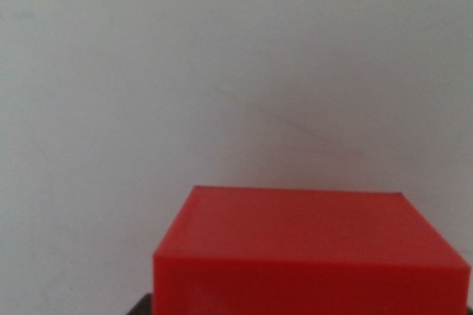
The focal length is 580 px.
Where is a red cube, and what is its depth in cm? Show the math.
Location: (306, 300)
Edges: (153, 300), (465, 300)
Apparent size = 465 - 153 = 312 px
Physical size ~ 5.5 cm
Distance from the camera = focal length * physical size / apparent size = 580 * 5.5 / 312 = 10.2 cm
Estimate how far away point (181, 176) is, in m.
0.157
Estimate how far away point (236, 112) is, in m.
0.152
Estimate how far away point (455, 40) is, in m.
0.148
